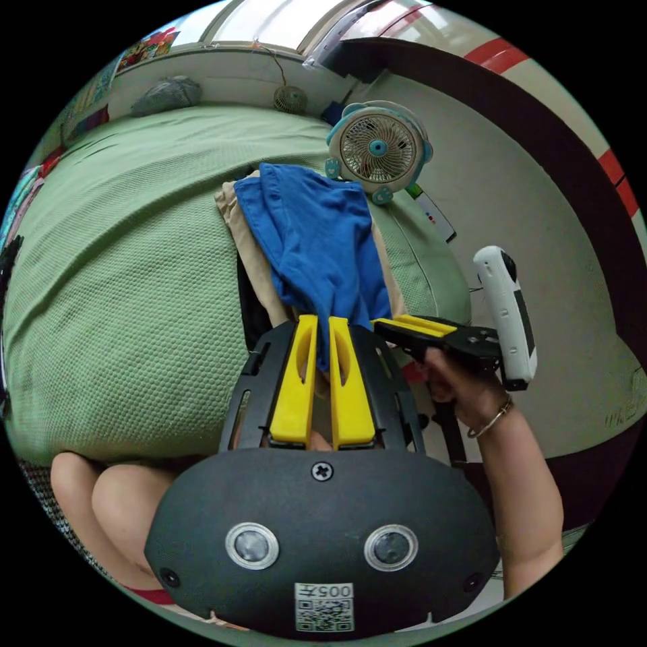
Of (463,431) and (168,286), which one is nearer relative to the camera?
(168,286)

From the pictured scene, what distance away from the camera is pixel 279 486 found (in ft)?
0.139

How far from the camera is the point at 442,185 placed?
0.716 meters

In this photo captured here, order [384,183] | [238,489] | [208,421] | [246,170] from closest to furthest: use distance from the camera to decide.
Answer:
[238,489] → [208,421] → [246,170] → [384,183]

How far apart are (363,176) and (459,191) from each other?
61.1 centimetres

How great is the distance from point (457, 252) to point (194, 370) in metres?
1.076

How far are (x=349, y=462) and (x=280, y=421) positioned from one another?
3.0 centimetres

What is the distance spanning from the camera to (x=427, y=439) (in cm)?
101.3

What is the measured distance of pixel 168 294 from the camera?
0.690ft

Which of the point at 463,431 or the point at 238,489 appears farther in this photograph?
the point at 463,431

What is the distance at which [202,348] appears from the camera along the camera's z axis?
0.210 metres

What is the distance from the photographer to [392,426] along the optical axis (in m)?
0.066

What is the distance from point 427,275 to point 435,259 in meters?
0.139

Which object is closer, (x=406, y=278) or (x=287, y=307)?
(x=287, y=307)

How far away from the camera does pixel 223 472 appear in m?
0.043

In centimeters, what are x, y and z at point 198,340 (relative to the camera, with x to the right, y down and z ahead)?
(-16.4, 1.6, 21.0)

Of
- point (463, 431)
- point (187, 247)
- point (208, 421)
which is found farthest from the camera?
point (463, 431)

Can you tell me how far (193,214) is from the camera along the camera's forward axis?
0.835ft

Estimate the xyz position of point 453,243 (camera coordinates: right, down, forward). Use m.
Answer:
(0.633, -0.422, 0.772)

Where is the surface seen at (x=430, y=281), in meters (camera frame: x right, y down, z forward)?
(0.312, -0.139, 0.509)

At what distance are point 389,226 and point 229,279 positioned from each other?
1.577ft

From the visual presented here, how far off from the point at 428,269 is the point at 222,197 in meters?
0.570

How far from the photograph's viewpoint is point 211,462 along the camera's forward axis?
0.045m
